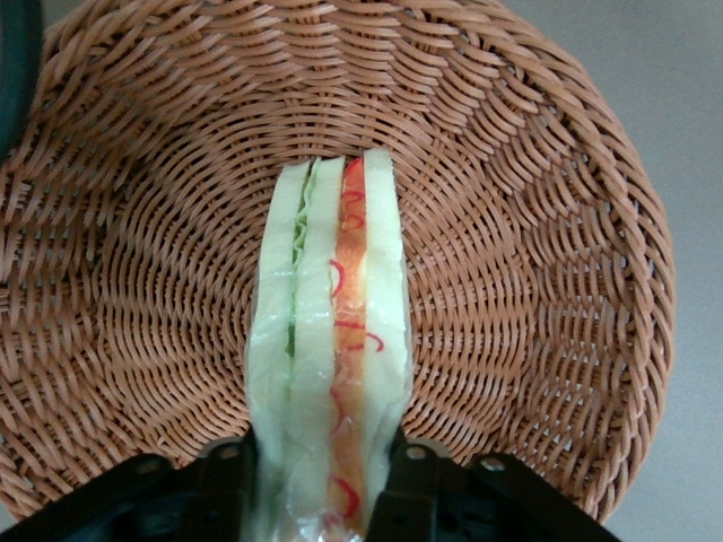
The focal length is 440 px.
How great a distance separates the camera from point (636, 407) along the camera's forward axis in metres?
0.170

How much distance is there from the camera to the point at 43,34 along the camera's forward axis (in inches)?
6.03

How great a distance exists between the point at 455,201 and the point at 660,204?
78 millimetres

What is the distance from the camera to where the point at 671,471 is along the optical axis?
0.242 meters

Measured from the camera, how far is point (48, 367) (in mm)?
202

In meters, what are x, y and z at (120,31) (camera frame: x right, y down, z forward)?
(-0.087, -0.087, 0.155)

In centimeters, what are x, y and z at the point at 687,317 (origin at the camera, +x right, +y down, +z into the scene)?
(16.7, 2.1, 22.5)

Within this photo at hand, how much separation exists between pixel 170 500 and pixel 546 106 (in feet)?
0.562

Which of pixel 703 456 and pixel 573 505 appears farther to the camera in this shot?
pixel 703 456

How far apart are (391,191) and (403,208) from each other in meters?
0.037

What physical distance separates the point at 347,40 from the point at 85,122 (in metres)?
0.109

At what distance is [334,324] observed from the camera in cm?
13.0

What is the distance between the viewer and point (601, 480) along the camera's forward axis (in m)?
0.177

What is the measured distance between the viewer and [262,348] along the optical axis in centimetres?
12.9

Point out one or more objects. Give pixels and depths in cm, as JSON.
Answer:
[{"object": "sandwich", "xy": [333, 339], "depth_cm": 12.8}, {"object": "basket", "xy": [542, 282], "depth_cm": 20.4}]

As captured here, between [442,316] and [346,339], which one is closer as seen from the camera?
[346,339]

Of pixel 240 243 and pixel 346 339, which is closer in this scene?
pixel 346 339

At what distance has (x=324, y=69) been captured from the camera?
0.605ft
